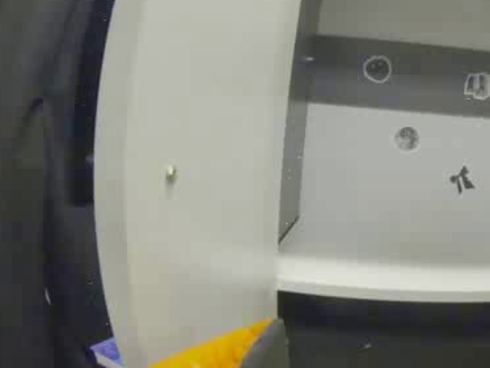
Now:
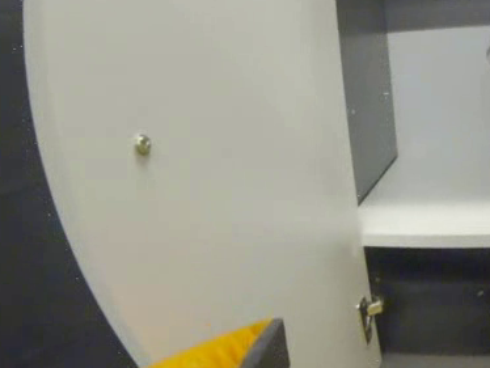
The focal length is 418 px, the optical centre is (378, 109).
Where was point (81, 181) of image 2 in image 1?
[131, 198]
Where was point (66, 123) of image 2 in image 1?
[131, 146]
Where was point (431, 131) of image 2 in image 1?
[332, 197]
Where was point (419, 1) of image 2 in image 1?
[344, 79]
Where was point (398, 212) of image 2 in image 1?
[307, 264]
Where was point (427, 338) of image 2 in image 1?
out of view
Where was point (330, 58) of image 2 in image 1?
[279, 120]
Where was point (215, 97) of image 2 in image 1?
[214, 142]
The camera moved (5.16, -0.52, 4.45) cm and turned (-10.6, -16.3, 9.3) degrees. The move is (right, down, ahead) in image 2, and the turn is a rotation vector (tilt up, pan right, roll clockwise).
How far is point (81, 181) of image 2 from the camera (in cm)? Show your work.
Same point in image 1: (131, 198)
Lens distortion: too large to triangulate
Depth by eye ≈ 10.8 cm
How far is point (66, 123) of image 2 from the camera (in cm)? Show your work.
Same point in image 1: (131, 146)
Lens distortion: too large to triangulate
Depth by eye ≈ 10.4 cm
